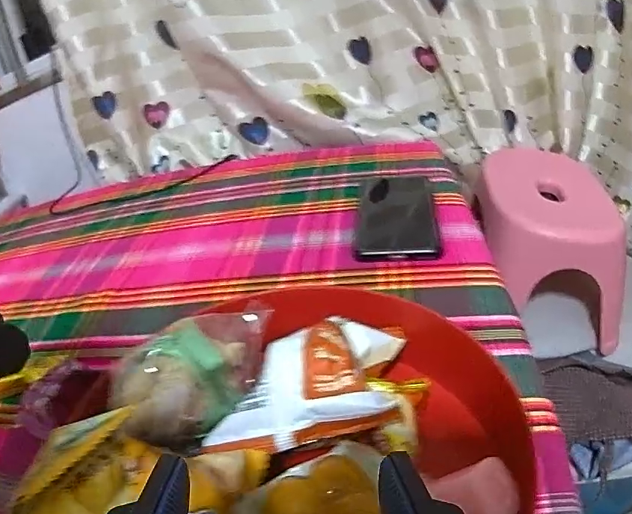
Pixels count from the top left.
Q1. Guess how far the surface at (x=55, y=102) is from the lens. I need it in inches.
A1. ~30.4 inches

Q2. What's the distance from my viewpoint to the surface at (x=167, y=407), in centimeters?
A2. ~17.4 centimeters

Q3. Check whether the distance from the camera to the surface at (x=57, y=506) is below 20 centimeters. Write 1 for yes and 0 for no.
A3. 1

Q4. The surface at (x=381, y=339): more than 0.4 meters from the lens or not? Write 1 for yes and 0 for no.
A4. 0

